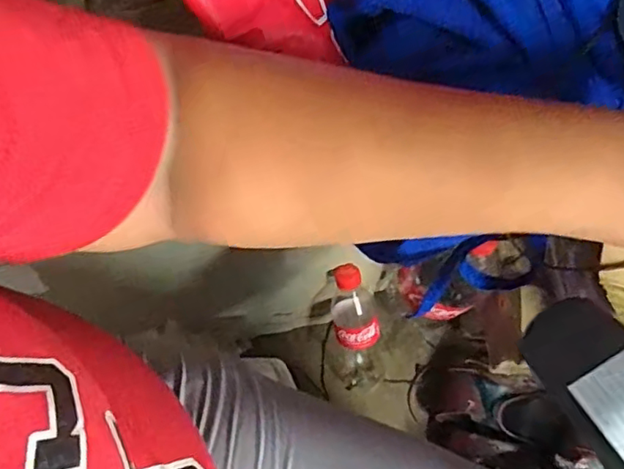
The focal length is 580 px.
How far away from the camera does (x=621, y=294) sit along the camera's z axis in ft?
1.14

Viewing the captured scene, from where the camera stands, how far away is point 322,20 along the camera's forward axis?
334 mm

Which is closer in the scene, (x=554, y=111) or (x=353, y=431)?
(x=554, y=111)

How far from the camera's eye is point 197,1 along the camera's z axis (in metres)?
0.28

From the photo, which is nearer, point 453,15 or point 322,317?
point 453,15

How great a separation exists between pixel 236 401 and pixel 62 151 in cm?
21.8

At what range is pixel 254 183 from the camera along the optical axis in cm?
24.0

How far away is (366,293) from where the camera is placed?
27.57 inches

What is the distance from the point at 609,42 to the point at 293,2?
0.562ft

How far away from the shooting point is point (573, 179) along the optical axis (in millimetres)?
217

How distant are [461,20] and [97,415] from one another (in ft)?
0.85

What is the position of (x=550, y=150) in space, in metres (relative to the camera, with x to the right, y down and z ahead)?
(0.091, -0.032, 0.220)

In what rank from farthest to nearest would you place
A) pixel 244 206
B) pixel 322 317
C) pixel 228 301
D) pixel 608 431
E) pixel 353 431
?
pixel 322 317
pixel 228 301
pixel 353 431
pixel 608 431
pixel 244 206

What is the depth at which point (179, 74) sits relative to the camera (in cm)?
23.5

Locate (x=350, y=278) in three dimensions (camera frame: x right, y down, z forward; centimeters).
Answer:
(4.3, 4.9, 64.1)

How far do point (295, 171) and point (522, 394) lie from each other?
58.4 centimetres

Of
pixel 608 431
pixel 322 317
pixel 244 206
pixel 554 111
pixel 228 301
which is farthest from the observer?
pixel 322 317

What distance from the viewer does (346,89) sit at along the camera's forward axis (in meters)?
0.24

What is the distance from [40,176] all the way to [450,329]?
0.68m

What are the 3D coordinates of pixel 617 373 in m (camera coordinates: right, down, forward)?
(0.157, 0.071, 0.296)

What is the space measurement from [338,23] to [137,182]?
0.572 ft

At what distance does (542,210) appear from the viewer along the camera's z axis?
228 mm

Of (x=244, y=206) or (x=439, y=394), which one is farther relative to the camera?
(x=439, y=394)
